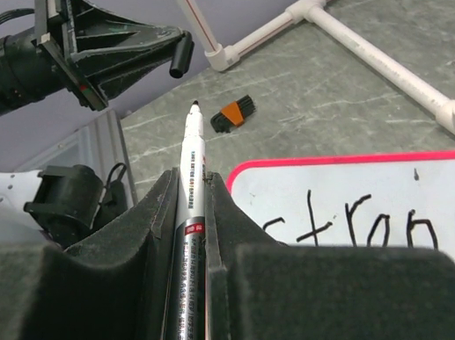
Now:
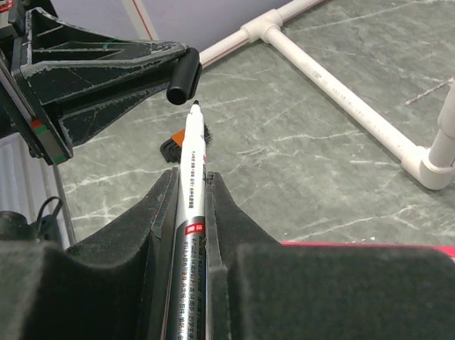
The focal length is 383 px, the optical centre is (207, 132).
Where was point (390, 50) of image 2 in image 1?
[433, 16]
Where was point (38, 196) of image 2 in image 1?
[108, 163]
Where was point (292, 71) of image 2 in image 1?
[334, 45]
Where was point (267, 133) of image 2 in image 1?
[307, 101]
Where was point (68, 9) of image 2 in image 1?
[129, 4]
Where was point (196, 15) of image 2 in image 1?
[243, 2]
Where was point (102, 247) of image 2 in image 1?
on the gripper
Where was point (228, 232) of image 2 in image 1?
on the gripper
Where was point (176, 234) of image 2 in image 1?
moved
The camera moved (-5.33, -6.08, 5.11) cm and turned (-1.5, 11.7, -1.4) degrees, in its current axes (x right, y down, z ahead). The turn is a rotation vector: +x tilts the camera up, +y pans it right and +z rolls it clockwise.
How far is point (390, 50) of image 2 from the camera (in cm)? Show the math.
Match in image 1: (433, 16)
Lens distortion: small
Without the rotation = (433, 16) rotated by (1.5, -11.7, 1.4) degrees = (342, 20)
Parallax in x = 342 - 390 = -48 px
Pixels from centre = 342 - 207 = 135 px
Depth = (focal length · move right - pixels from centre · move ahead) / parallax = (383 · (-5.33) - 135 · 5.11) / (-48) = (-2041.39 - 689.85) / (-48) = -2731.24 / (-48) = 56.9 cm
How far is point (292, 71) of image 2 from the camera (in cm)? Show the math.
Match in image 1: (334, 45)
Lens distortion: small
Without the rotation = (334, 45) rotated by (1.5, -11.7, 1.4) degrees = (254, 41)
Parallax in x = 254 - 292 = -38 px
Pixels from centre = 254 - 207 = 47 px
Depth = (focal length · move right - pixels from centre · move ahead) / parallax = (383 · (-5.33) - 47 · 5.11) / (-38) = (-2041.39 - 240.17) / (-38) = -2281.56 / (-38) = 60.0 cm
